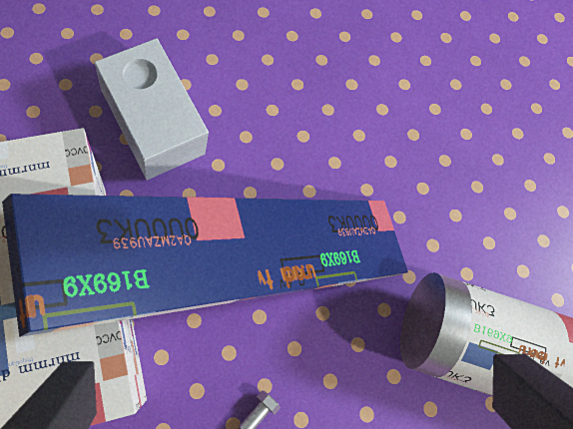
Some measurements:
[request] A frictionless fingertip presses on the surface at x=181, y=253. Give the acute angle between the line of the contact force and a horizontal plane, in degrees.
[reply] ~54 deg
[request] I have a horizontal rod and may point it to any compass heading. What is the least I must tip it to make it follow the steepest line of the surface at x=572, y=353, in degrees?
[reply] ~4 deg
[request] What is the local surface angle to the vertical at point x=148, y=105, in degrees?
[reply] ~90 deg
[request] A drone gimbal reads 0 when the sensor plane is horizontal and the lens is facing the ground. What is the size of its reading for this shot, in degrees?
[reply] ~20 deg
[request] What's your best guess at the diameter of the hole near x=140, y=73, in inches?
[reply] ~0.8 inches
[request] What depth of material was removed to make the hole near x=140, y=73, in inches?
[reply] ~0.2 inches
